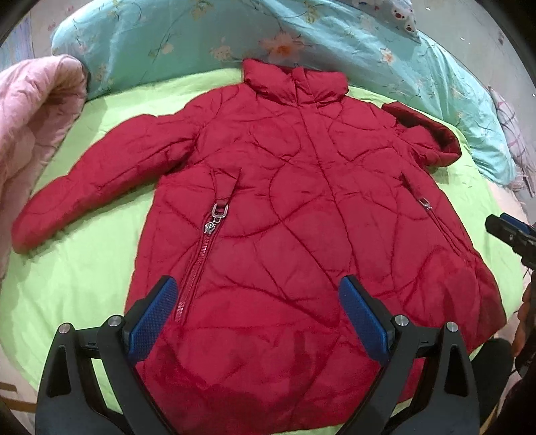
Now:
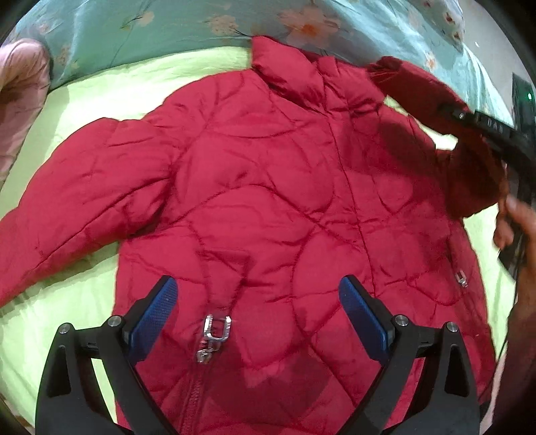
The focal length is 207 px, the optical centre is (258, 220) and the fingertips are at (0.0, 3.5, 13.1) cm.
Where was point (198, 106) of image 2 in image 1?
[209, 106]
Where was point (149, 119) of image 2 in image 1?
[177, 114]
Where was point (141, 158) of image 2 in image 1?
[175, 129]
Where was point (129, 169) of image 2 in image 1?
[167, 134]
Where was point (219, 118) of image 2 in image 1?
[223, 112]
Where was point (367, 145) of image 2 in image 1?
[330, 122]
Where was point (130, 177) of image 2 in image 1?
[170, 137]
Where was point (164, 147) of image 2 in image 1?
[190, 124]
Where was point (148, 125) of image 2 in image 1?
[177, 115]
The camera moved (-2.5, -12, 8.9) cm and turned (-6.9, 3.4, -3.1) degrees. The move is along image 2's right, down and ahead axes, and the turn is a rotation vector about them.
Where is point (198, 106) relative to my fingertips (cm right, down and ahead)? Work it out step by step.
In image 1: (209, 106)
Lens distortion: too large to triangulate
Depth by eye ≈ 21.6 cm
Right of the camera ≈ -7.3 cm
Down from the camera ≈ -13.7 cm
Offset = (right, down, depth) − fingertips = (-7.3, -13.7, 21.6) − (0.0, 3.5, 13.1) = (-7.3, -17.2, 8.5) cm
Would the fingertips close on that exact spot? no
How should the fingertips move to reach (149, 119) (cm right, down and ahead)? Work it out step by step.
In image 1: (177, 114)
Lens distortion: too large to triangulate
Depth by eye ≈ 20.6 cm
Right of the camera ≈ -13.3 cm
Down from the camera ≈ -12.3 cm
Offset = (right, down, depth) − fingertips = (-13.3, -12.3, 20.6) − (0.0, 3.5, 13.1) = (-13.3, -15.8, 7.5) cm
Would the fingertips close on that exact spot? no
